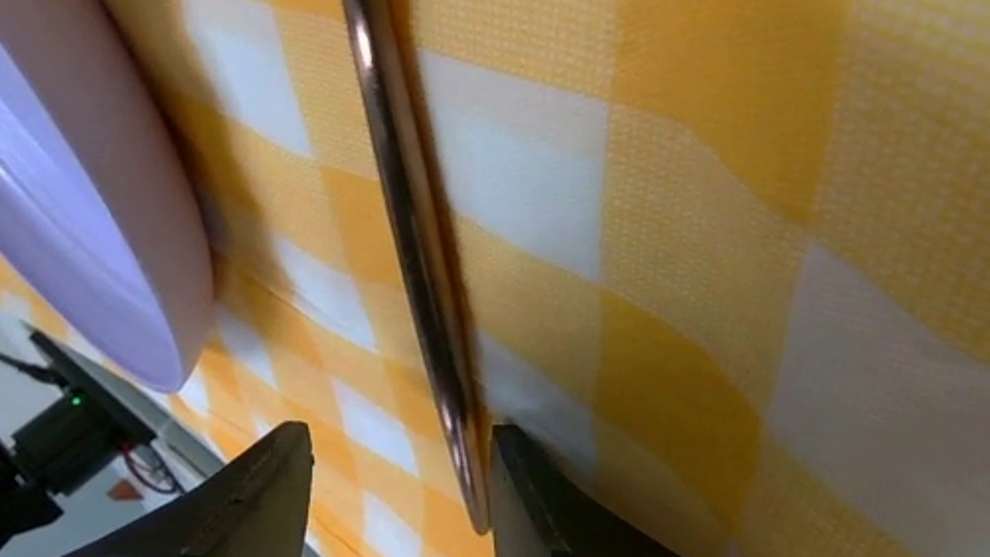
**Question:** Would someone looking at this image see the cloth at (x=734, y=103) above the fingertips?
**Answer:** yes

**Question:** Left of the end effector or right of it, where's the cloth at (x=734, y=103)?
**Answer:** right

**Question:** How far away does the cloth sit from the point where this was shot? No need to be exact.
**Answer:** 63 millimeters

